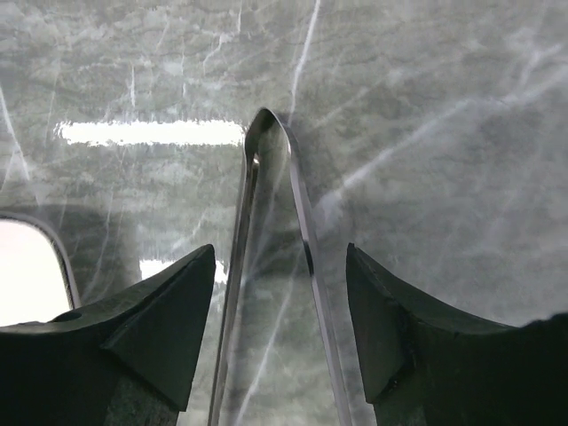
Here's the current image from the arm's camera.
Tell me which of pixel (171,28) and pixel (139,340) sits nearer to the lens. Going with pixel (139,340).
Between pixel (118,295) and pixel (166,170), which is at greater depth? The farther one is pixel (166,170).
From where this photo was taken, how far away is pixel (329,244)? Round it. It's about 7 in away.
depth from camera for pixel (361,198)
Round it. 7 in.
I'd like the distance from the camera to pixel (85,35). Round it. Pixel (85,35) sits about 6 in away.
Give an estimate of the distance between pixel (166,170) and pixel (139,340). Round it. They're about 4 in apart.
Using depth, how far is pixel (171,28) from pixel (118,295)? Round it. Straight line: 5 in.
